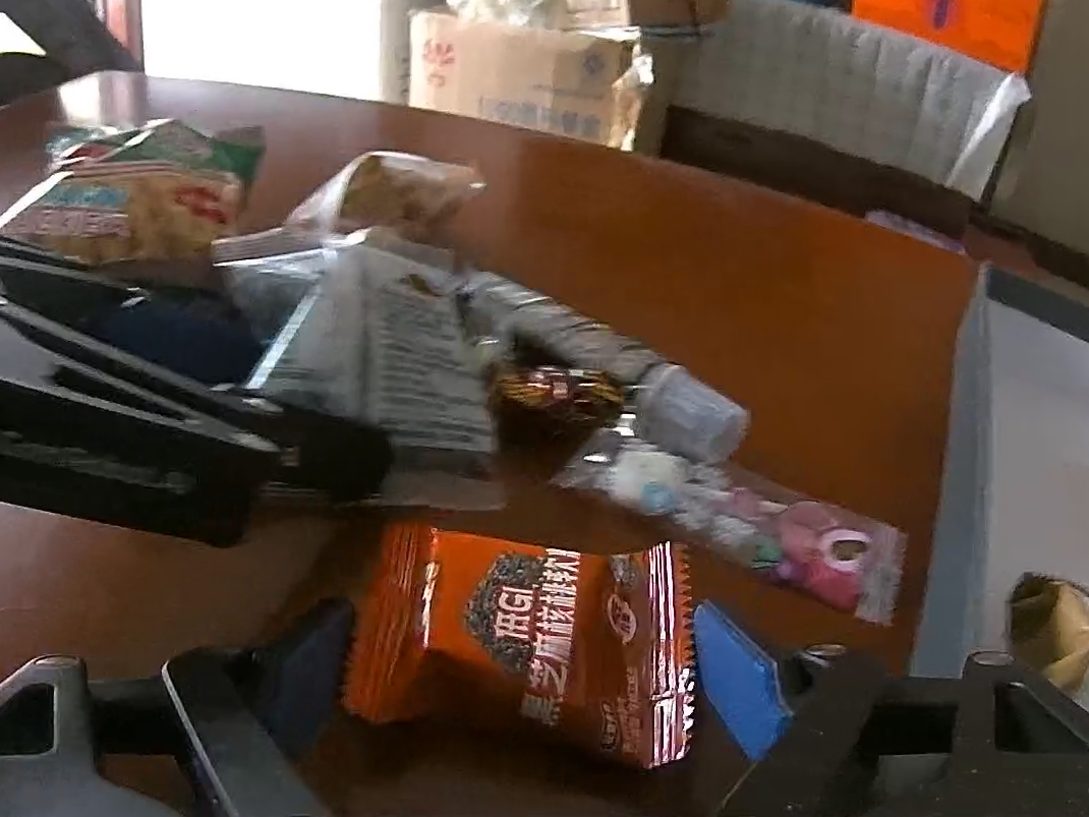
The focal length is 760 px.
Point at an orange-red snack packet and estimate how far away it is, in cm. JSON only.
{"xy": [479, 632], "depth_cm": 12.5}
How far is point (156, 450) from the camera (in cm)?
11.9
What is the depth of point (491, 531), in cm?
20.7
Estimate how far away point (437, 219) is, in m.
0.303
